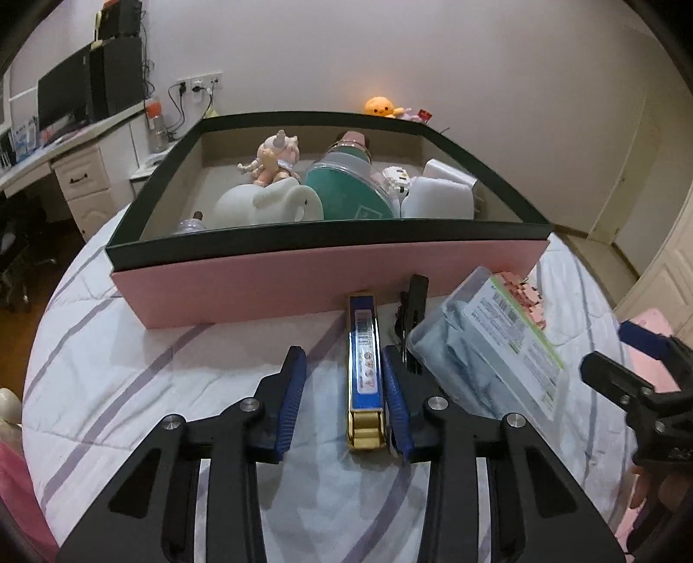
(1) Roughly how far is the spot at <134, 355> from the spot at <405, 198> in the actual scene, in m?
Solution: 0.196 m
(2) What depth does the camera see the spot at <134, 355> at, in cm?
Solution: That's 11.0 cm.
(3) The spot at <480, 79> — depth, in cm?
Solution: 99.7 cm from the camera.
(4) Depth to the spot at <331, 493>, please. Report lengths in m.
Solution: Approximately 0.085 m.
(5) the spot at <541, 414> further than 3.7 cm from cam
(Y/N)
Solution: Y.
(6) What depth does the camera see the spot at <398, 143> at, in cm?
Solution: Maybe 30.7 cm.
